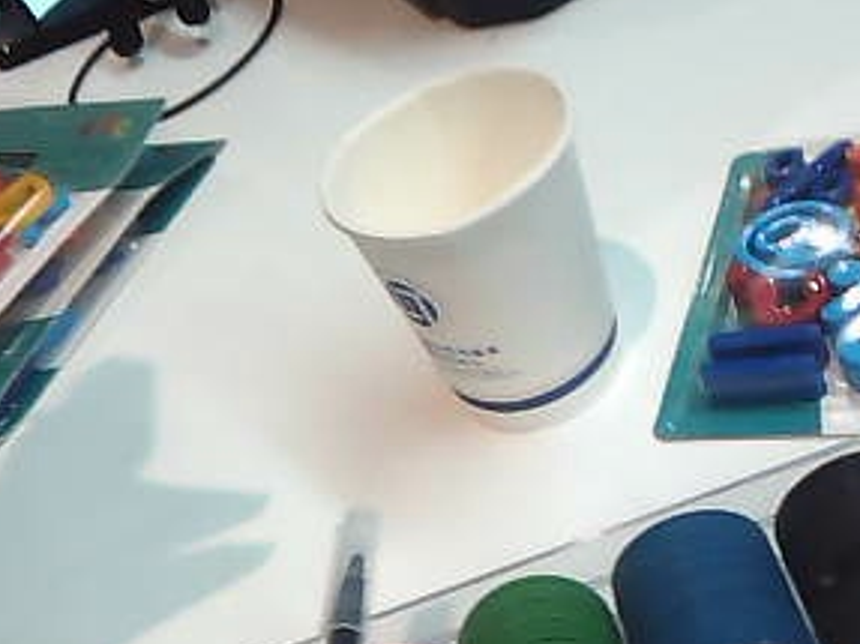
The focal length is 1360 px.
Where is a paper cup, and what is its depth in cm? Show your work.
Position in the image: (453, 187)
Edges: (429, 85), (507, 421)
Size in pixels = sqrt((507 - 429)^2 + (421 - 85)^2) = 345 px
Actual size: about 9.9 cm
Depth = focal length * actual size / size in pixels = 1360 * 9.9 / 345 = 39.0 cm
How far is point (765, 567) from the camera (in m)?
0.297
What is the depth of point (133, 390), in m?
0.501
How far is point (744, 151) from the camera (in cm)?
46.1
